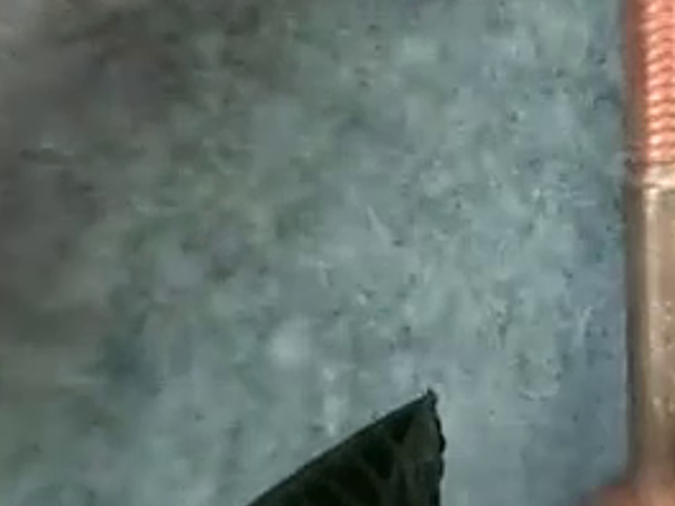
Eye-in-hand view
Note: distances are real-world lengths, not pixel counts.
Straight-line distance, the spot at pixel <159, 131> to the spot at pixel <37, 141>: 0.015 meters.
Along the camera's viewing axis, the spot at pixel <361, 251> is 0.137 meters out.
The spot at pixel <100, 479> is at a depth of 0.151 meters.
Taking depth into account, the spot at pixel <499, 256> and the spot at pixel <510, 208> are 0.006 meters apart.
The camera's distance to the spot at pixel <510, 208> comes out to 0.132 meters.
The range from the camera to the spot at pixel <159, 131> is 0.141 meters.
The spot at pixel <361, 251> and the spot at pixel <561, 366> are 0.027 meters apart.
